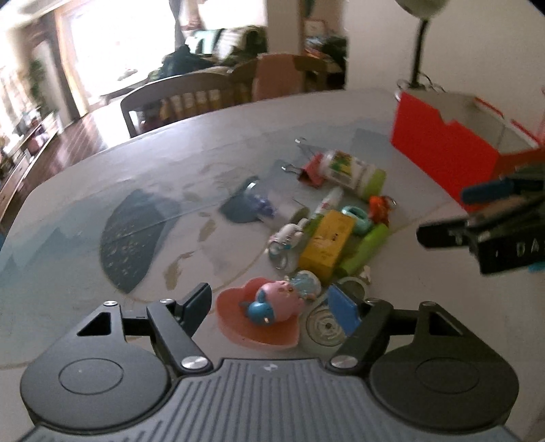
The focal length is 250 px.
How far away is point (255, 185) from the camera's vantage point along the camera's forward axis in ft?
1.09

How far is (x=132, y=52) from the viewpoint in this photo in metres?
2.90

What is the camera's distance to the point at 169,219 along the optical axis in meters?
0.30

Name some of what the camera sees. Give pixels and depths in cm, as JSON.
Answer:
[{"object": "pink heart-shaped dish", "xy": [238, 326], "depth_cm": 16.8}, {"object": "desk", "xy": [85, 245], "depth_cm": 28.0}]

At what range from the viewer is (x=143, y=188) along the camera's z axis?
352 millimetres

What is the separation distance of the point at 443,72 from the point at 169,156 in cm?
87.2

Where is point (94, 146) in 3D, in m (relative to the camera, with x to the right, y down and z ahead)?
(-2.023, -0.931, 2.315)

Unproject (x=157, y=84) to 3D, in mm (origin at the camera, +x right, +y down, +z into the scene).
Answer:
(-410, -520, 758)

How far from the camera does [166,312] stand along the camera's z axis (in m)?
0.09

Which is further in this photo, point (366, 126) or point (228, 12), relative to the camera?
point (228, 12)

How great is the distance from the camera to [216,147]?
0.42 meters

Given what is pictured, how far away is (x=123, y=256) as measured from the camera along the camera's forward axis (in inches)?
10.40

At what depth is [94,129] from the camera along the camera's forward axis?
8.688 feet

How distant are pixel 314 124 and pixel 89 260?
1.436 feet

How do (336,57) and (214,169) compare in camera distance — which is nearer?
(214,169)

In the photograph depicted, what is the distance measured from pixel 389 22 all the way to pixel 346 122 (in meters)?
0.69

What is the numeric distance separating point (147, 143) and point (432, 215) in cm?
51.4

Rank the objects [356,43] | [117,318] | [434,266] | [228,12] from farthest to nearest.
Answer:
[228,12] → [356,43] → [434,266] → [117,318]
